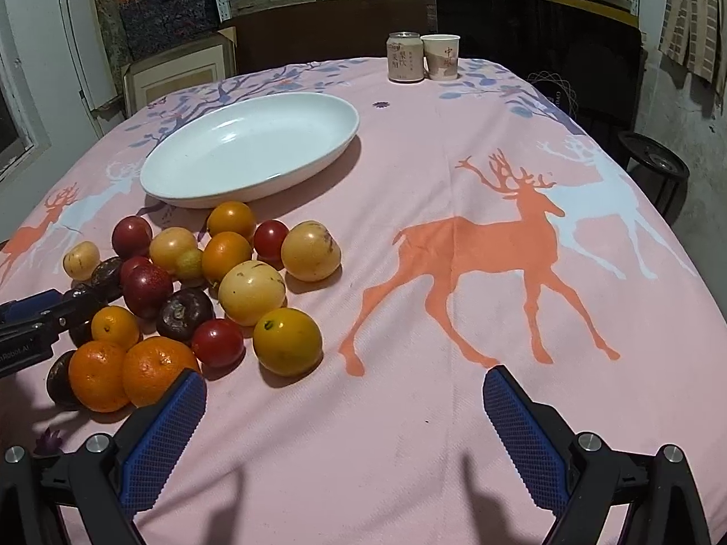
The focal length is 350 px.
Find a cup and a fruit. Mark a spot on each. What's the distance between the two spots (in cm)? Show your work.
Cup: pixel (442, 47), depth ≈ 48.8 cm
Fruit: pixel (252, 289), depth ≈ 20.1 cm
Gap in the image plane ≈ 45.9 cm
Depth gap = 48.8 - 20.1 = 28.7 cm
Distance = √(gap in the image plane² + depth gap²) = √(45.9² + 28.7²) = 54.1 cm
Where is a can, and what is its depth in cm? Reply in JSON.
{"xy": [405, 45], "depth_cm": 48.8}
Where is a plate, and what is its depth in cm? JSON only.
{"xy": [255, 148], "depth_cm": 38.4}
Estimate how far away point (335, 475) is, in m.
0.141
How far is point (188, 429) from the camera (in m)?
0.092
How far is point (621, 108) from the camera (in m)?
1.085
